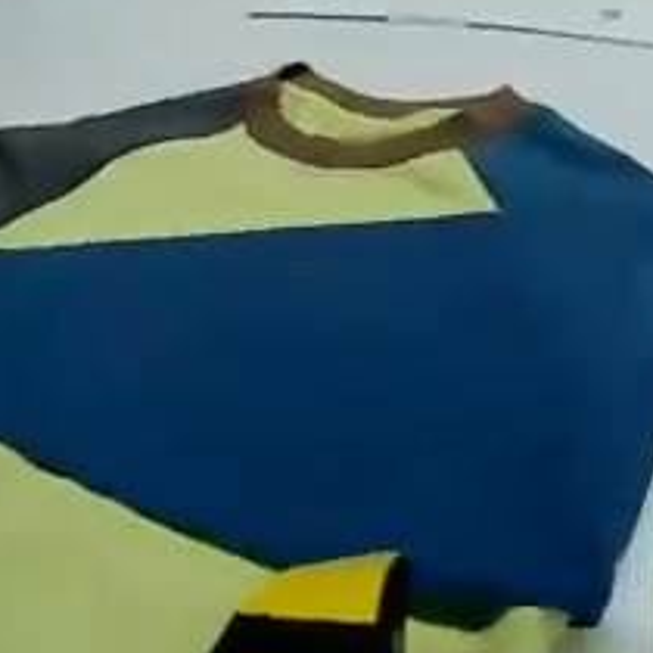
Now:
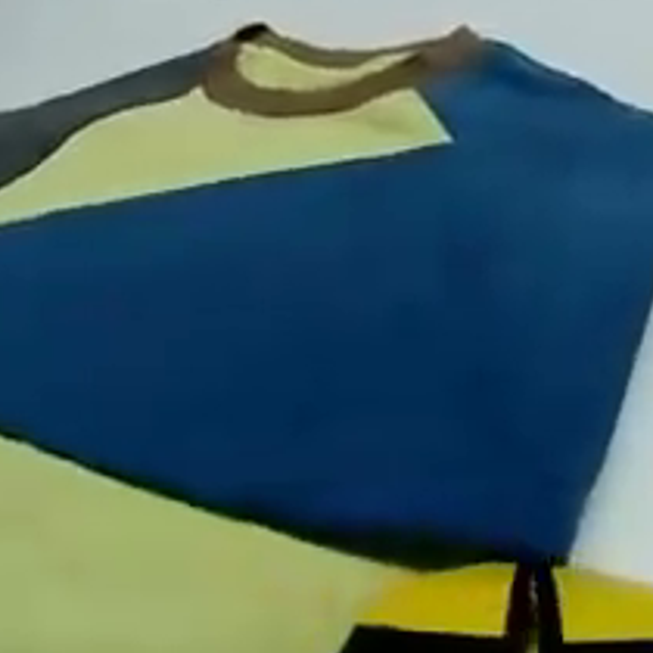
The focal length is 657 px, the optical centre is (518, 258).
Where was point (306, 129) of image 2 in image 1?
[351, 181]
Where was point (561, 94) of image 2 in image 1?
[603, 167]
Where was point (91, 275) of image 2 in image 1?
[135, 315]
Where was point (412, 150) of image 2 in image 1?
[458, 216]
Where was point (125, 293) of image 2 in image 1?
[172, 338]
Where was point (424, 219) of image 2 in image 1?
[471, 286]
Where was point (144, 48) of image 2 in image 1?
[178, 73]
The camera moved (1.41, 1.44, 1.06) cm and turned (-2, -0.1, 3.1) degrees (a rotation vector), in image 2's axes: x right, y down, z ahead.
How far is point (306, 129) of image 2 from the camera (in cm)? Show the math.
Match in image 1: (351, 181)
Lens distortion: too large to triangulate
Depth by eye ≈ 24.1 cm
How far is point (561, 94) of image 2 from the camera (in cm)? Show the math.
Match in image 1: (603, 167)
Lens distortion: small
With the camera's turn undone = (603, 167) rotated by (2, 0.1, -3.1) degrees = (599, 139)
Disparity in y = 139 - 94 = 45 px
Pixels from centre = 139 - 258 = -119 px
Depth = (focal length · move down - pixels from centre · move ahead) / disparity = (657 · 1.44 - (-119) · 1.06) / 45 = (946.08 - (-126.14)) / 45 = 1072.22 / 45 = 23.8 cm
